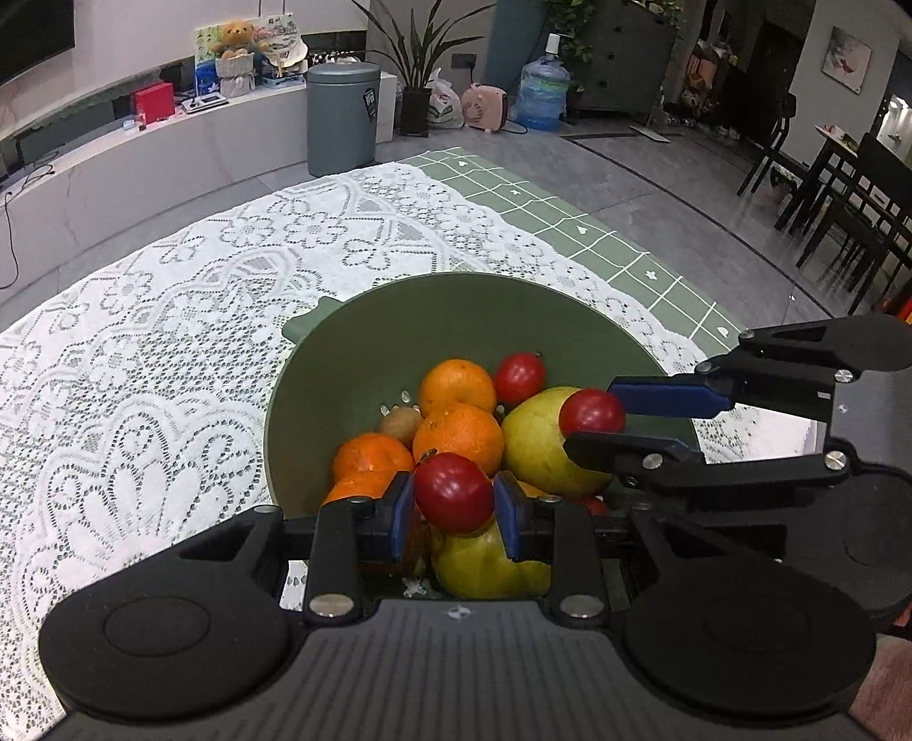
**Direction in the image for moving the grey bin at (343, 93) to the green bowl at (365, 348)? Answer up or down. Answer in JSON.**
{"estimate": "down"}

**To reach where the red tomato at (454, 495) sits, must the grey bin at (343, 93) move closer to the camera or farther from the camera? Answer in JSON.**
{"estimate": "closer"}

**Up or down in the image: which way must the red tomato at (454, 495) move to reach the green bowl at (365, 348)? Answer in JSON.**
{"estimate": "up"}

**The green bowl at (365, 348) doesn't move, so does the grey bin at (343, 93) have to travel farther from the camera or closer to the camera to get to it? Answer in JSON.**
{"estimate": "closer"}

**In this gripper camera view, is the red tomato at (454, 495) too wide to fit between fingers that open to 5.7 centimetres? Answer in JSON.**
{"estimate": false}

